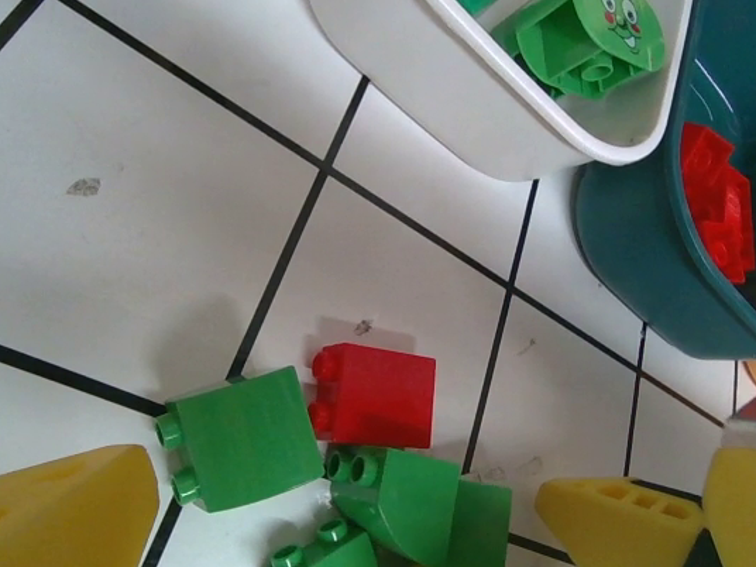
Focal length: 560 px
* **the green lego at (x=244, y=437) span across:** 0.034 meters
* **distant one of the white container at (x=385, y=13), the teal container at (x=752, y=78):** the teal container
